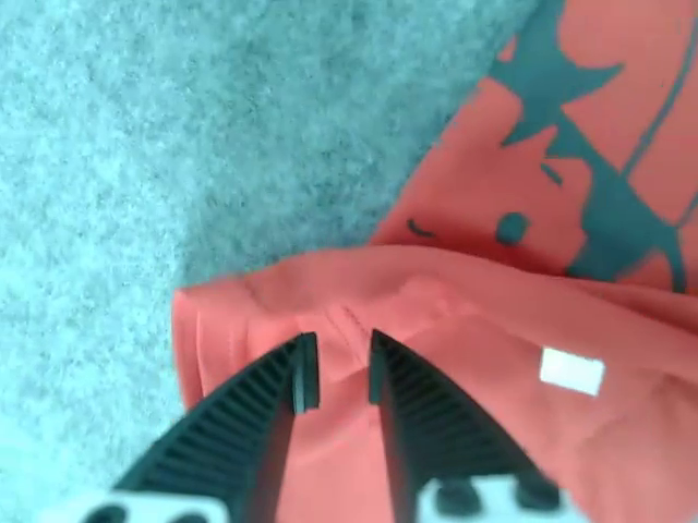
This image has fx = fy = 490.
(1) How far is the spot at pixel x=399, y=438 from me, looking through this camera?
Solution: 0.093 metres
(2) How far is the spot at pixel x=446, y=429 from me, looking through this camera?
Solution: 0.093 metres
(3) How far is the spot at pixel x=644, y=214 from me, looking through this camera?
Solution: 0.137 metres
